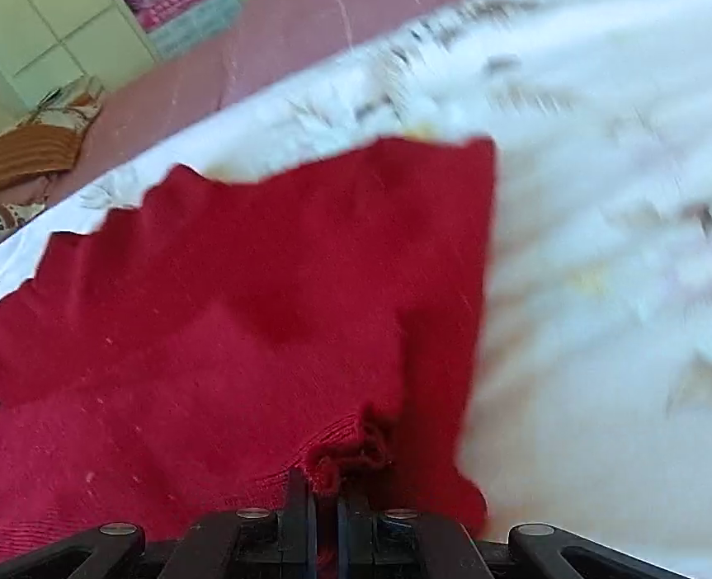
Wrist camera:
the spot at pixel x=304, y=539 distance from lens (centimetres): 9.4
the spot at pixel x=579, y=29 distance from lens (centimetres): 28.8
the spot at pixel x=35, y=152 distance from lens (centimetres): 143.0
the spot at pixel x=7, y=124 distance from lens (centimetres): 188.3
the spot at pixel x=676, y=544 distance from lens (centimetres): 12.2
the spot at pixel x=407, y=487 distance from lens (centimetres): 13.1
